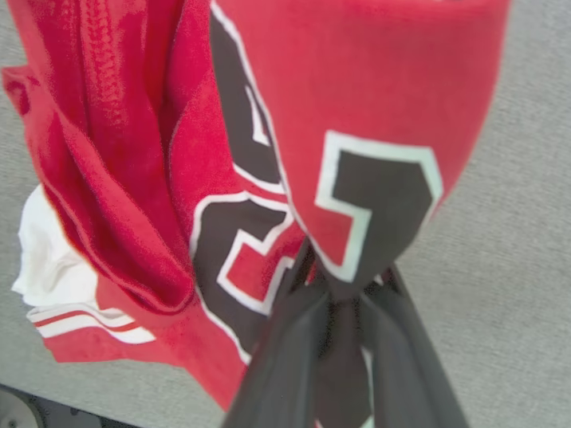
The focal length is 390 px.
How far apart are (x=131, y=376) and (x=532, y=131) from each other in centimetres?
24.1

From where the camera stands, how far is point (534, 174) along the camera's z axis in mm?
185

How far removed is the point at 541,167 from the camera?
0.607 ft

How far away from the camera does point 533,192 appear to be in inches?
7.32

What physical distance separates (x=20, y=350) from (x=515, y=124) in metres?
0.278

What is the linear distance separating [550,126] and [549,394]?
0.470 ft

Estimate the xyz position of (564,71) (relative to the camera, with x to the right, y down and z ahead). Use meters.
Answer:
(0.142, -0.073, 0.182)

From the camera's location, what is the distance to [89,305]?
178mm

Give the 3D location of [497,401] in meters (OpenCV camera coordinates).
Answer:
(0.113, 0.101, 0.197)

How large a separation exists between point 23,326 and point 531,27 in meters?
0.299

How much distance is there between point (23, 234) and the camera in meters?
0.182

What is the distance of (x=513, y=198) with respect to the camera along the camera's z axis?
18.7 cm

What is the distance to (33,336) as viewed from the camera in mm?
214

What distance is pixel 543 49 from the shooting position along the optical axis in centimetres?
18.2
